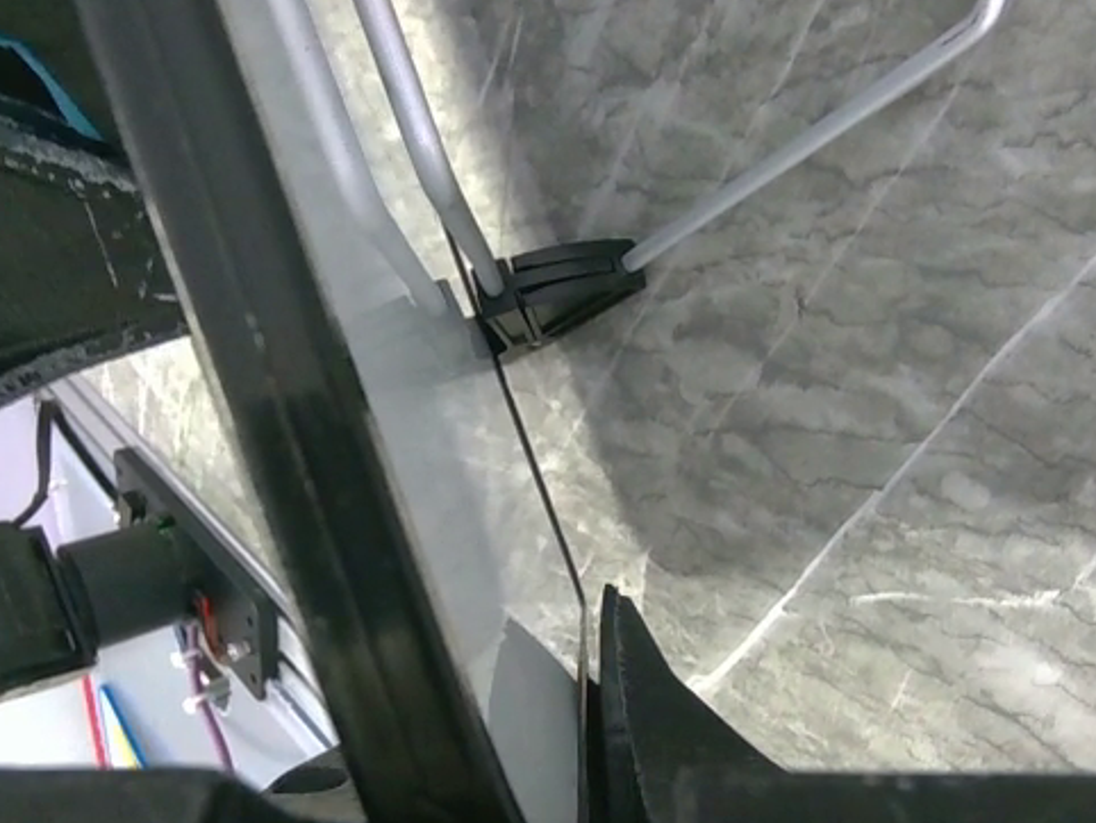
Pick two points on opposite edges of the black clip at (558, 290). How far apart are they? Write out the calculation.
Physical span ≈ 2.2 cm
Edges: (545, 251), (572, 328)
Span in the image = √((572 − 545)² + (328 − 251)²) = 82 px
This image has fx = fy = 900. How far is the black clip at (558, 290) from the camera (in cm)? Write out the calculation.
Depth = focal length × physical span ÷ span in the image = 900 × 2.2 ÷ 82 = 24.1 cm
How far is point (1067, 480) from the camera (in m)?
0.166
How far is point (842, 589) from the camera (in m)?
0.209
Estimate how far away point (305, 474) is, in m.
0.045
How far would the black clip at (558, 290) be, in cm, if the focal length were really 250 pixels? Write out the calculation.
Depth = focal length × physical span ÷ span in the image = 250 × 2.2 ÷ 82 = 6.7 cm
